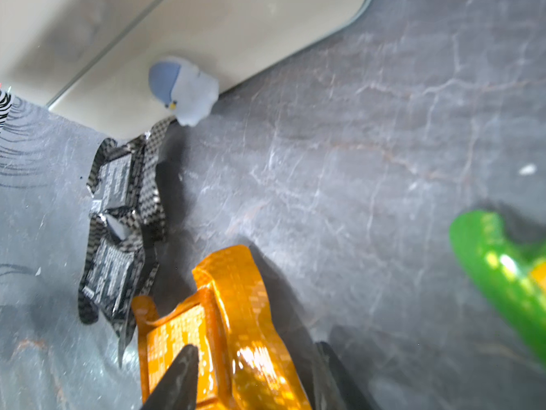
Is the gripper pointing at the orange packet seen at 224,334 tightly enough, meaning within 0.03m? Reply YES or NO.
YES
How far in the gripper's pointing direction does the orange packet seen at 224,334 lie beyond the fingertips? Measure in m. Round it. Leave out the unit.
0.01
